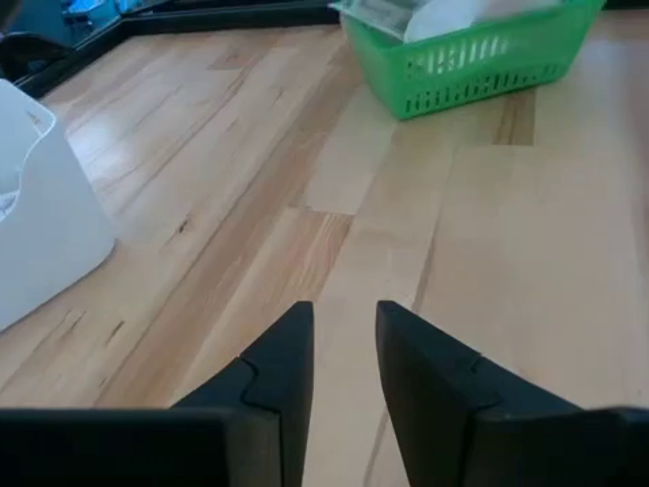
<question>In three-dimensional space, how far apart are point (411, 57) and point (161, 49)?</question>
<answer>approx. 14.6 inches</answer>
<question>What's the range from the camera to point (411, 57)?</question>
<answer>approx. 11.0 inches</answer>
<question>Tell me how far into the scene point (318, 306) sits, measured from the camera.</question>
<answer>approx. 8.2 inches</answer>
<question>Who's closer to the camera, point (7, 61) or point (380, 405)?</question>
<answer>point (380, 405)</answer>
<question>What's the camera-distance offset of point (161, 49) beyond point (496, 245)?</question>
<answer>approx. 11.9 inches</answer>
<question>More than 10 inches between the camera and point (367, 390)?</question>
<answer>no</answer>
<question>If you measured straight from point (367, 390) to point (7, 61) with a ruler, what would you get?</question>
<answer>approx. 23.3 inches</answer>
